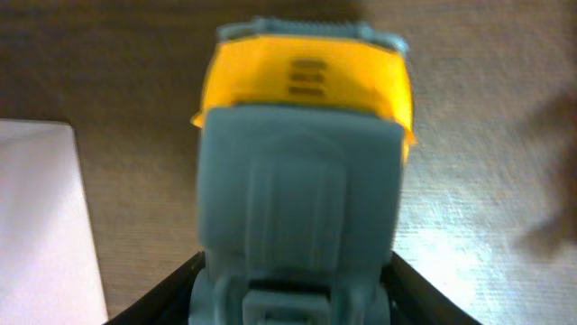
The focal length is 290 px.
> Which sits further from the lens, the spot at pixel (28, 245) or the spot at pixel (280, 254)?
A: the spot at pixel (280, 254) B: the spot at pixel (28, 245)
B: the spot at pixel (28, 245)
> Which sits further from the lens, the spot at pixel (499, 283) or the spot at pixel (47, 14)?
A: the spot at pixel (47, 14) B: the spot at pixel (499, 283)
B: the spot at pixel (499, 283)
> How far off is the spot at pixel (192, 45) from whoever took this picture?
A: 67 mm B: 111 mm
B: 111 mm
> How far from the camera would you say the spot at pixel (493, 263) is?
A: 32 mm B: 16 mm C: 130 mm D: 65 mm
C: 130 mm
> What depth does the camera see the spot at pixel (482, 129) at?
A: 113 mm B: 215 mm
A: 113 mm
